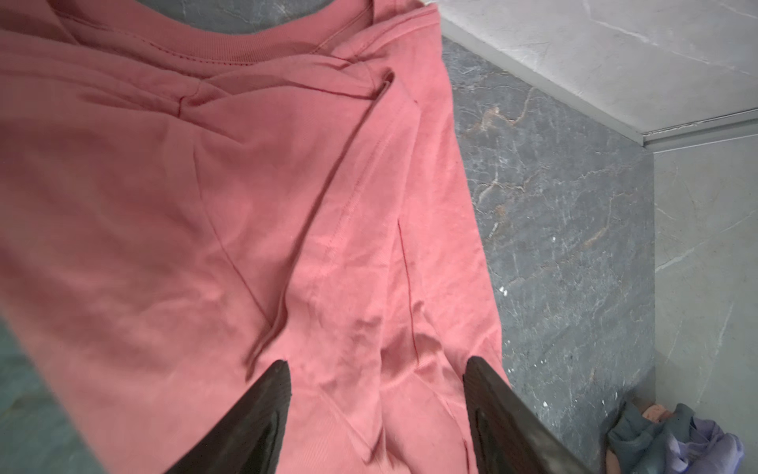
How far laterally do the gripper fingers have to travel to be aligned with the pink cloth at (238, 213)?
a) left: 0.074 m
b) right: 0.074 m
a) left: 0.074 m
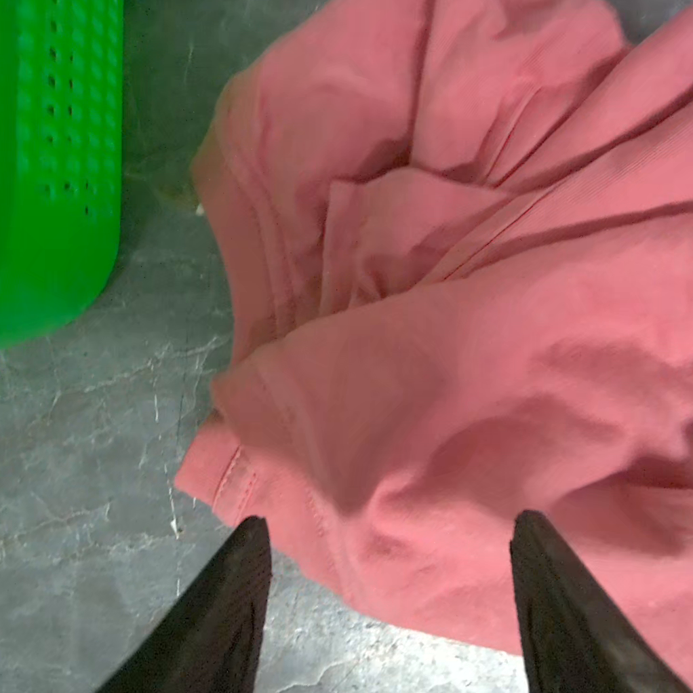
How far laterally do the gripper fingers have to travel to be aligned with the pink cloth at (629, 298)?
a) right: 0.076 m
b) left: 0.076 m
a) right: 0.076 m
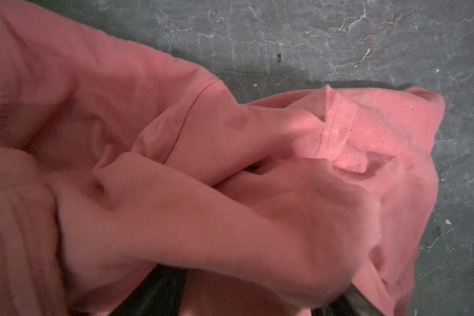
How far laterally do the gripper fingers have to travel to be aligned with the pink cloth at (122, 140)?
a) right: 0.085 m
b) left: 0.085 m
b) left: 0.085 m
